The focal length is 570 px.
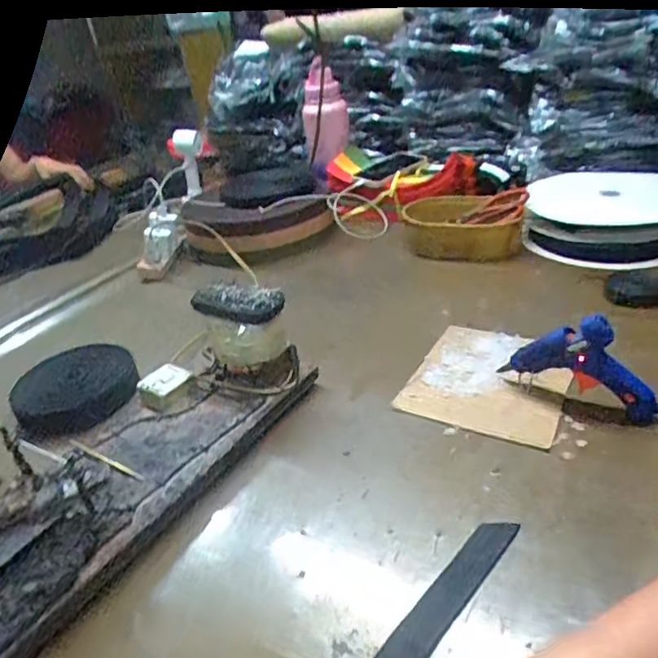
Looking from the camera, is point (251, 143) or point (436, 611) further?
point (251, 143)

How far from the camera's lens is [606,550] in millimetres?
434

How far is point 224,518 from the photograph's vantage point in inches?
18.97

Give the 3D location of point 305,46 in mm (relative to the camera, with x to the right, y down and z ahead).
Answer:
(-41, -504, 1015)

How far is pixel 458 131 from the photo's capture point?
3.603 ft

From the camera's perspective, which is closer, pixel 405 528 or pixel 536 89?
pixel 405 528

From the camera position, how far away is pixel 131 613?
42.4cm

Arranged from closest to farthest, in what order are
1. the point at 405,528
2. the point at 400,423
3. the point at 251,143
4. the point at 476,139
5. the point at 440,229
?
the point at 405,528
the point at 400,423
the point at 440,229
the point at 476,139
the point at 251,143

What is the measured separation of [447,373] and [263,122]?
778 millimetres

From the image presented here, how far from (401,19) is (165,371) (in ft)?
2.385

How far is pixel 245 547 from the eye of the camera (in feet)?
1.515

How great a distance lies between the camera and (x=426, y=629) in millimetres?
390

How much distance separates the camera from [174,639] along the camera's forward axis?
16.18 inches

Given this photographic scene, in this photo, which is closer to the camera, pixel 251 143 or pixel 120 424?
pixel 120 424

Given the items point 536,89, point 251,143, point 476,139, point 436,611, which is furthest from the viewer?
point 251,143

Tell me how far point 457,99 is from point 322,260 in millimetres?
399

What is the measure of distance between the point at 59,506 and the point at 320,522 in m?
0.206

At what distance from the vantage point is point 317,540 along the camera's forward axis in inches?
18.08

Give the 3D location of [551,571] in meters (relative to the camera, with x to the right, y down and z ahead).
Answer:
(0.164, 0.178, 0.417)

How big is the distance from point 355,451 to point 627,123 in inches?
30.34

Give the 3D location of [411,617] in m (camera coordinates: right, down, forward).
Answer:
(0.058, 0.202, 0.398)

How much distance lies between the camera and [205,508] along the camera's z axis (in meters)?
0.489

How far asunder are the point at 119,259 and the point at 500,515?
952mm
